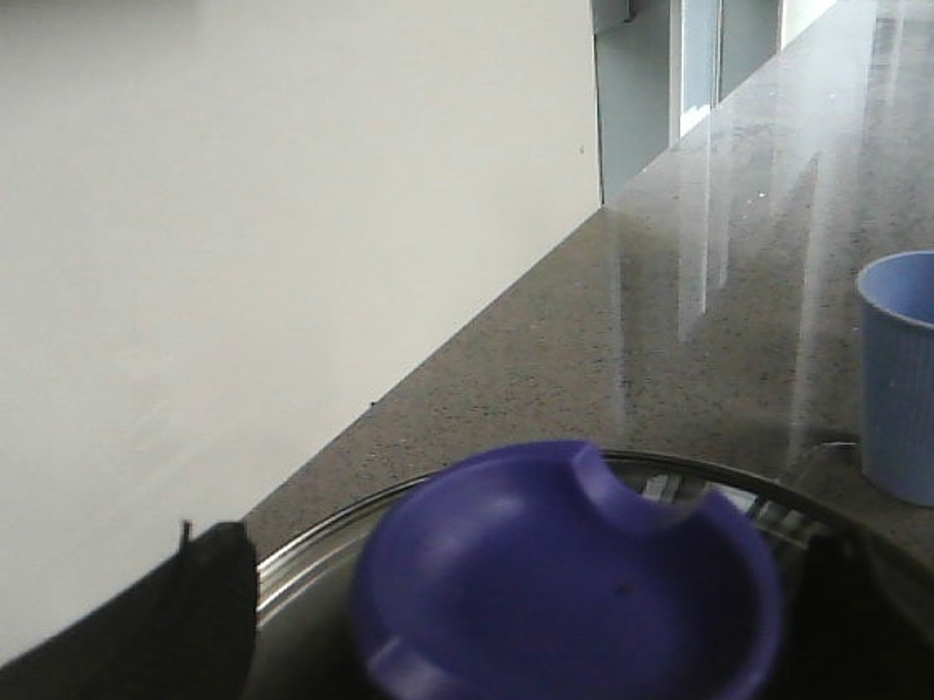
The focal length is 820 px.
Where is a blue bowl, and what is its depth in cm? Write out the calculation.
Pixel: (576, 627)
Edge pixels: (370, 540), (759, 690)
Apparent size = sqrt((759 - 370)**2 + (690 - 540)**2) = 417 px
Actual size ~ 6.5 cm
Depth = focal length * actual size / apparent size = 820 * 6.5 / 417 = 12.8 cm
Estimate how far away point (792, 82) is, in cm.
111.5
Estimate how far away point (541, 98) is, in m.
0.650
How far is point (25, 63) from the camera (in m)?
0.299
